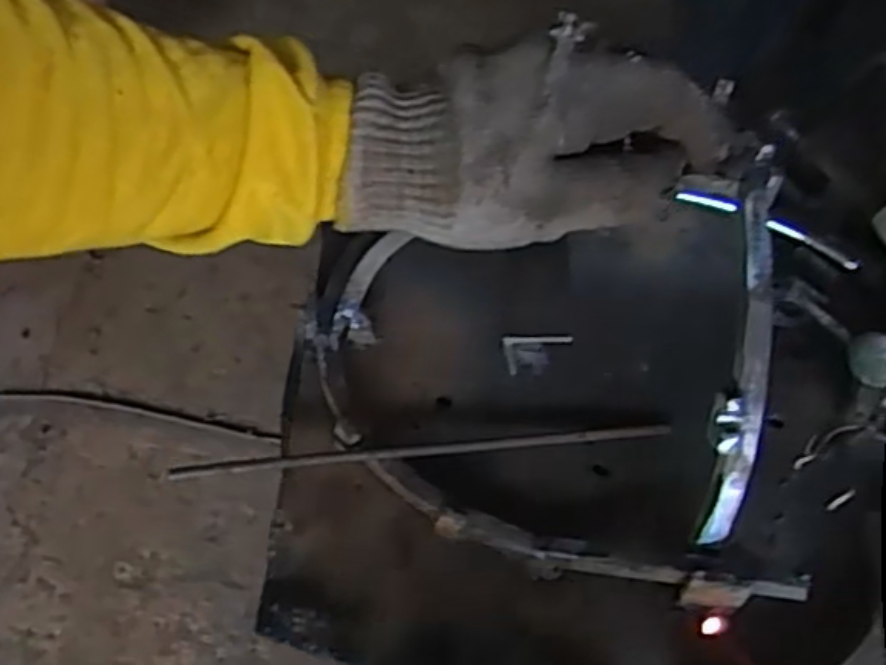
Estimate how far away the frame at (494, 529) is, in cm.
38.0
